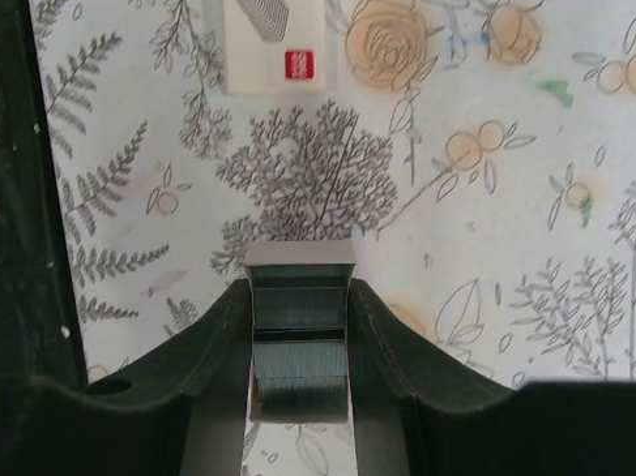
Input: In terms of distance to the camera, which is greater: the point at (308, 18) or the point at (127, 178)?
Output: The point at (127, 178).
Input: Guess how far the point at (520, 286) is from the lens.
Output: 0.182 m.
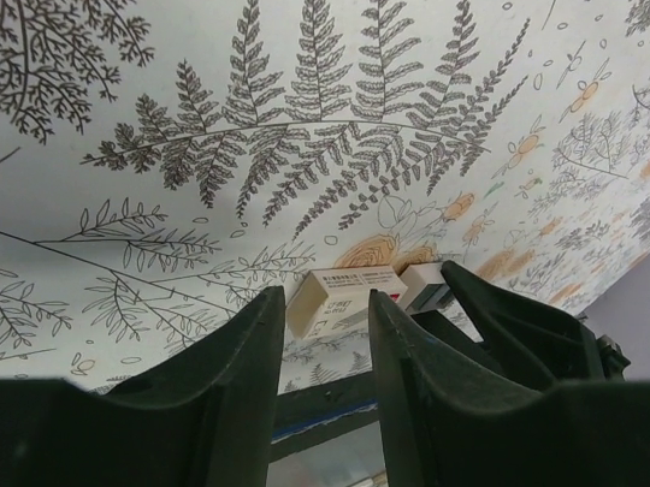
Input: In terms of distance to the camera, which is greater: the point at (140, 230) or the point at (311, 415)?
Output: The point at (311, 415).
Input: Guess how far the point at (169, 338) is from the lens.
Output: 0.183 m.
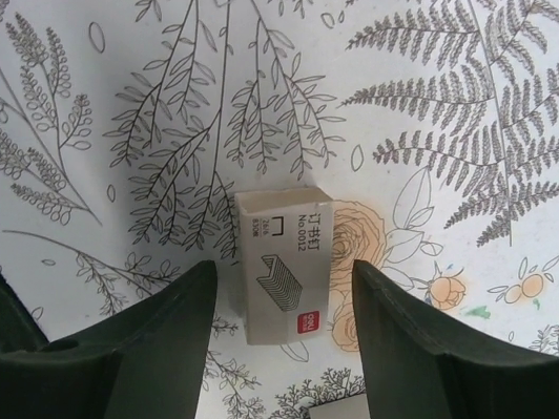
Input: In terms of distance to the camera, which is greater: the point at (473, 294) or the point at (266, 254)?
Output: The point at (473, 294).
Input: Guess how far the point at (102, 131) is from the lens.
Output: 0.129 m.
